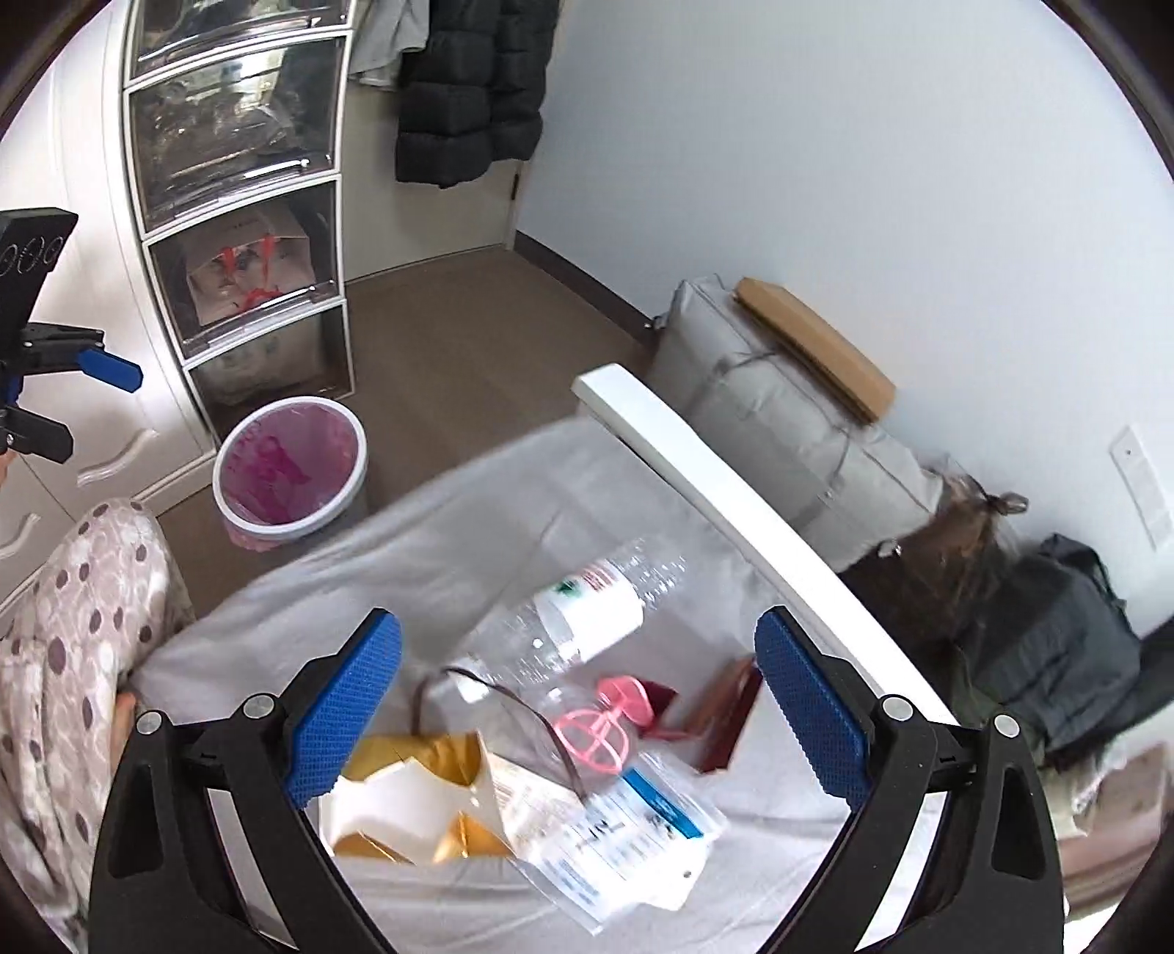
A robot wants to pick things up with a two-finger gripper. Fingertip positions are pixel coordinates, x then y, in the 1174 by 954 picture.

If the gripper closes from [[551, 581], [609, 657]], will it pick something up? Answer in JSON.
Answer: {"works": true}

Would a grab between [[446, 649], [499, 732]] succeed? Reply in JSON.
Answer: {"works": false, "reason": "off_balance"}

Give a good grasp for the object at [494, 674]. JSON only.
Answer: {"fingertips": [[542, 583], [601, 666]]}

